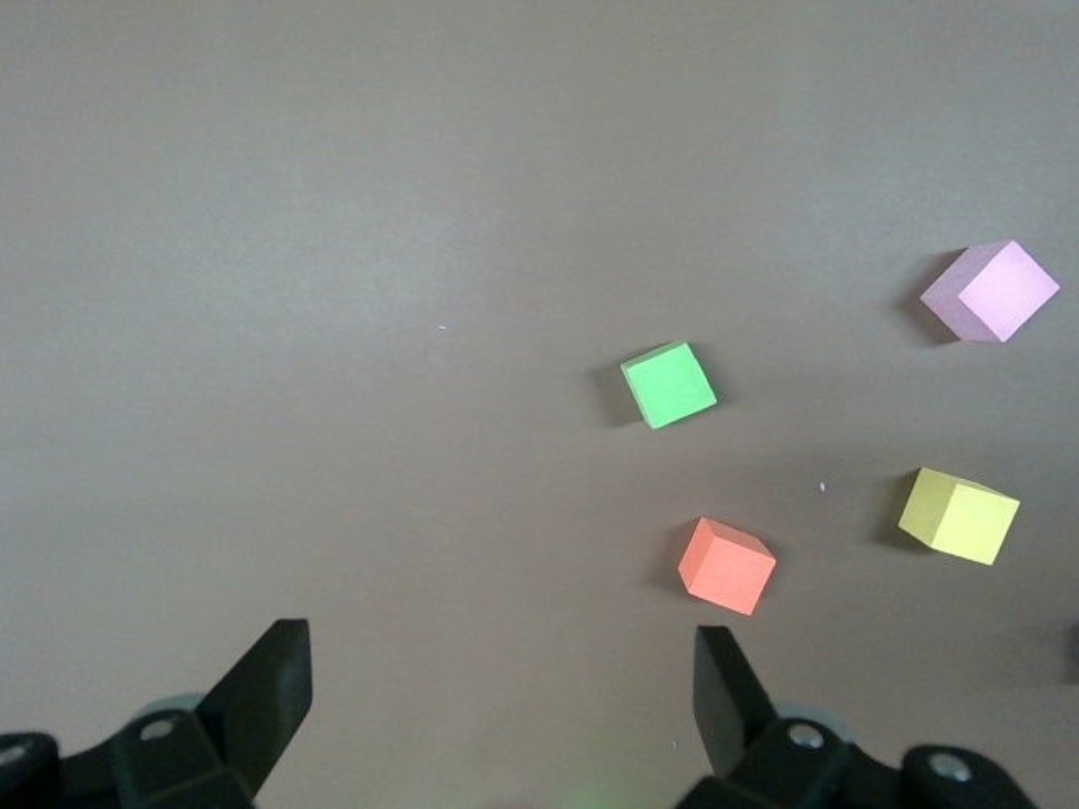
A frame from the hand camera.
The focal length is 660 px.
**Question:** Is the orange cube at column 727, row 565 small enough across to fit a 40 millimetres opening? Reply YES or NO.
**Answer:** NO

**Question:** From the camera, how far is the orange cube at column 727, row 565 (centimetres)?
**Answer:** Looks like 59.6 centimetres.

